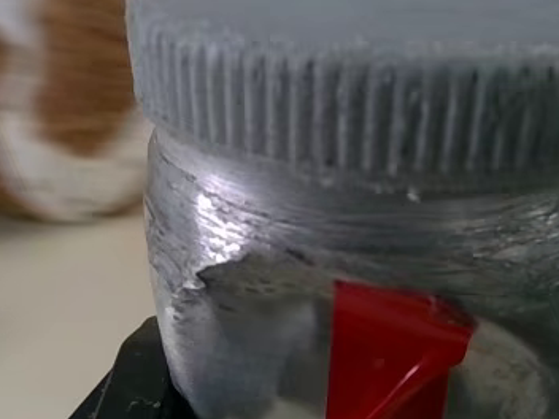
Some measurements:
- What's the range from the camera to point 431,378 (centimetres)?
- 5.4 cm
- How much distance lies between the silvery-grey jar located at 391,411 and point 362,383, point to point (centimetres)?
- 0.4 cm
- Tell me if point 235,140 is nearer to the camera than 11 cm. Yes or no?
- yes
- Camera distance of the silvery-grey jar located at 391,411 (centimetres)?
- 5.5 cm
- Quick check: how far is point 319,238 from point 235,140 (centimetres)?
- 1.1 cm
